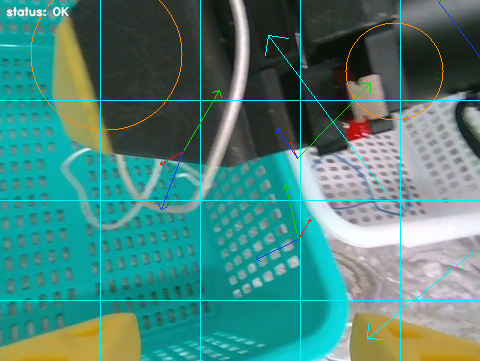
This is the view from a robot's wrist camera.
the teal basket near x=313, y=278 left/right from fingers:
Right: 4.0 cm.
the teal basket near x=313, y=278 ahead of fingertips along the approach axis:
10.7 cm.
